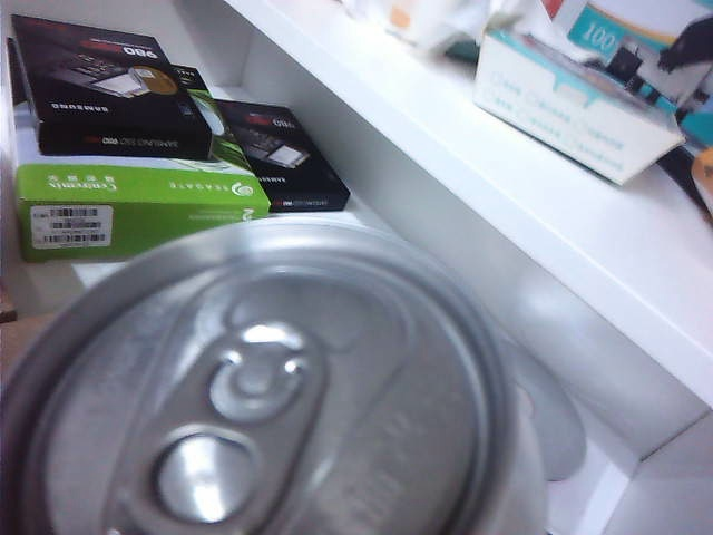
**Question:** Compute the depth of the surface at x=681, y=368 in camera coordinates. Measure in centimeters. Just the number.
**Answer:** 20.7

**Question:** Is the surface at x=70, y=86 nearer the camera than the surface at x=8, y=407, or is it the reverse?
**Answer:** surface at x=8, y=407

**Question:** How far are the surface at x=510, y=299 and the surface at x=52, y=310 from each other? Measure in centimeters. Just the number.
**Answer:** 31.3

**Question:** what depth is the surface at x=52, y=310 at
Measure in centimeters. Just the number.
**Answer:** 26.6

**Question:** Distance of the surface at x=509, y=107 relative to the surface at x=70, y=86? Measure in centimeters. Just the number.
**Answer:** 26.8

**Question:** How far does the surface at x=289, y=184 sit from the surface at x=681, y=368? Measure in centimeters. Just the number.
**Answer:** 30.3

